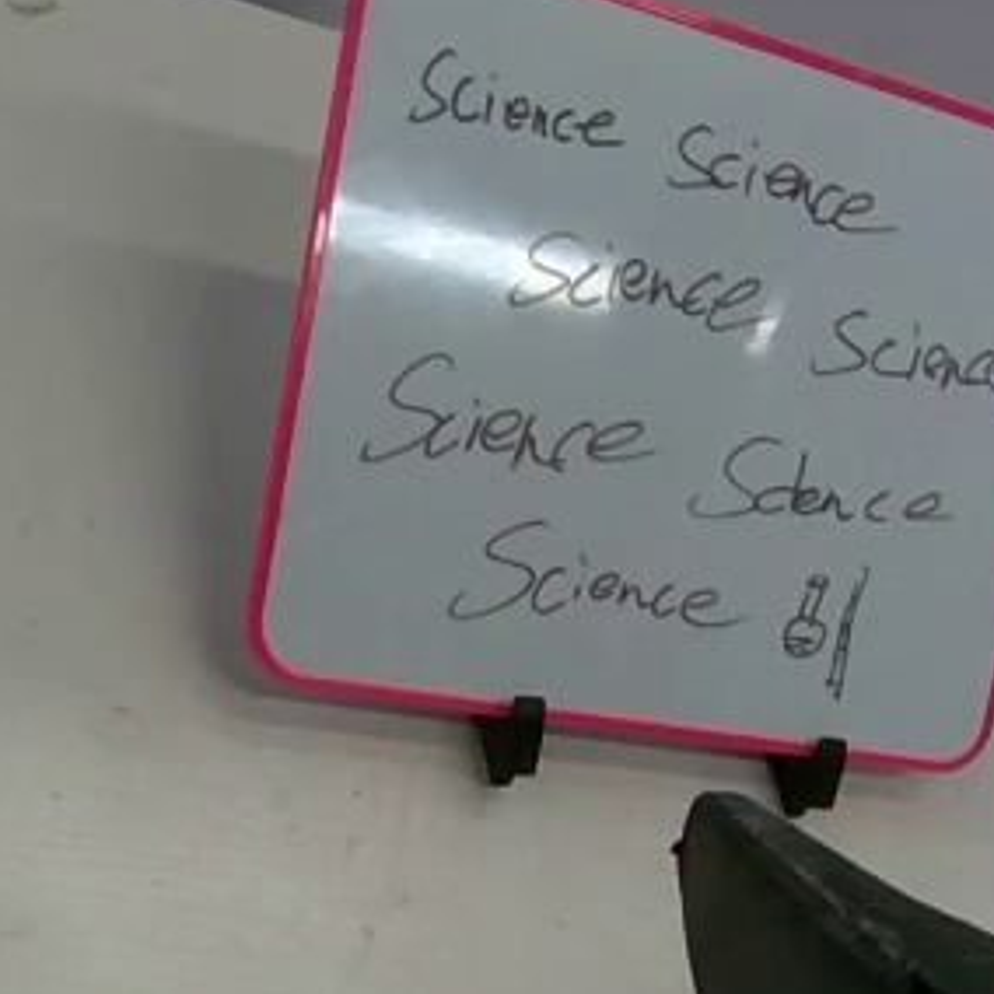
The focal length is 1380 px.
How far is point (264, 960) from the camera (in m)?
0.487
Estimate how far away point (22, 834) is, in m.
0.478
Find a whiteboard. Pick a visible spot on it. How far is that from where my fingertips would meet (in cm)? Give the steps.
Where the fingertips would meet: pixel (298, 819), depth ≈ 14.9 cm
Whiteboard: pixel (691, 316), depth ≈ 54.0 cm
Forward = object depth − fingertip depth = 54.0 − 14.9 = 39.1 cm
Right of the fingertips ≈ 14.0 cm
Down from the fingertips ≈ -15.4 cm
Straight-line distance = √(forward² + right² + down²) = √(39.1² + 14.0² + (-15.4)²) = 44.3 cm
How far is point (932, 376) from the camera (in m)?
0.578
